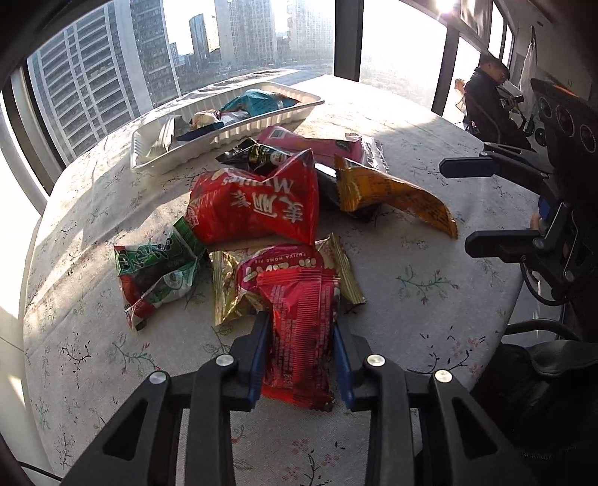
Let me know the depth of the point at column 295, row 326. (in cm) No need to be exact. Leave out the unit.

10

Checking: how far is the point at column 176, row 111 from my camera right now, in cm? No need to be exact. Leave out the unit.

30

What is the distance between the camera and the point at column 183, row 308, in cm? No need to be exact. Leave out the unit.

14

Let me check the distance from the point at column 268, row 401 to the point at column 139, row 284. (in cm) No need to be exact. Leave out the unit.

11

